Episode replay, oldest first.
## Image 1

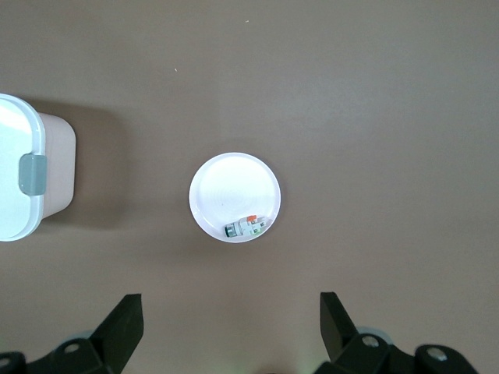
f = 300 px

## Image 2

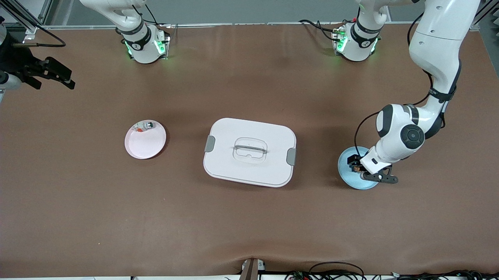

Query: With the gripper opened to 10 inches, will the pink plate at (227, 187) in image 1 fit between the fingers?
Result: yes
